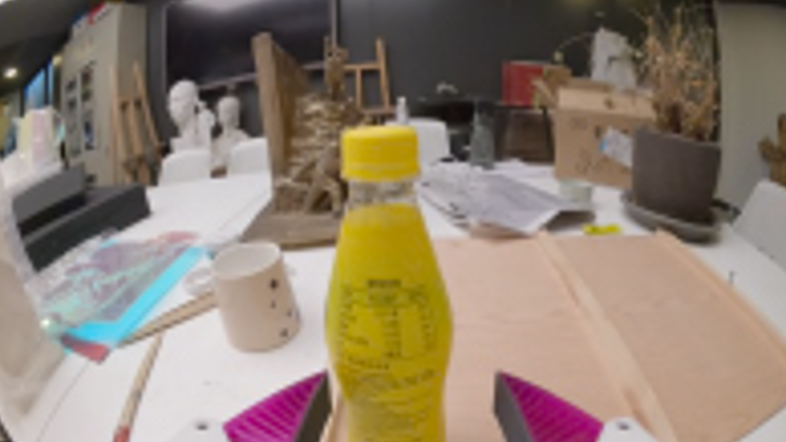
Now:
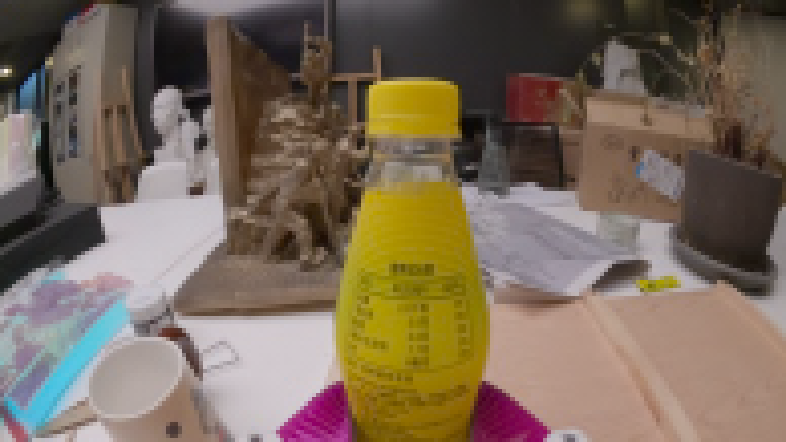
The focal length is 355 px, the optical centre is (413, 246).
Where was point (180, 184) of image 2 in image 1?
[203, 169]
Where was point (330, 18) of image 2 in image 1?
[336, 13]
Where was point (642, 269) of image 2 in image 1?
[589, 219]
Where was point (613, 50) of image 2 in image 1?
[601, 38]
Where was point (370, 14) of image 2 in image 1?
[373, 7]
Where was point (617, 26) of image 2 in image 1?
[608, 14]
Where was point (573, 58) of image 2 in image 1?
[565, 45]
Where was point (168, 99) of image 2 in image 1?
[183, 91]
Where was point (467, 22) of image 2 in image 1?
[464, 13]
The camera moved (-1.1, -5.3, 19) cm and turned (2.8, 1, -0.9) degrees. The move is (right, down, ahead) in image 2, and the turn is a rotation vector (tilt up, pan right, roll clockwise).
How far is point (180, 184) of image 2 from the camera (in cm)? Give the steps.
In image 1: (203, 169)
Lens distortion: too large to triangulate
Estimated depth ≈ 148.1 cm
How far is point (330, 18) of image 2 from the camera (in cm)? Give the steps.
In image 1: (336, 13)
Lens distortion: too large to triangulate
Estimated depth ≈ 197.2 cm
